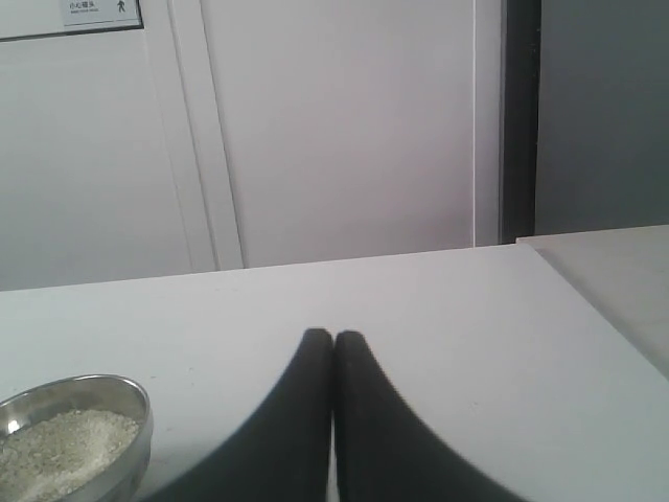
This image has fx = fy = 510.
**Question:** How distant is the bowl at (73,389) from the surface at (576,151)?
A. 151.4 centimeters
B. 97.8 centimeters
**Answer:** B. 97.8 centimeters

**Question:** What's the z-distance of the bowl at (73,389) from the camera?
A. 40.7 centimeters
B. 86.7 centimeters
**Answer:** A. 40.7 centimeters

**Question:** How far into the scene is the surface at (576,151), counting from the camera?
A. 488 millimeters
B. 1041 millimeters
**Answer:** B. 1041 millimeters

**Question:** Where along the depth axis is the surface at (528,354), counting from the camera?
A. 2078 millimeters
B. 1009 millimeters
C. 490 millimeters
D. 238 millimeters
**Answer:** C. 490 millimeters

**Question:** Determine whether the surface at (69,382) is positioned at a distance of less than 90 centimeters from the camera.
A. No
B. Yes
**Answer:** B. Yes

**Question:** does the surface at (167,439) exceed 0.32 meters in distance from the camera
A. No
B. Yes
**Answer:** B. Yes

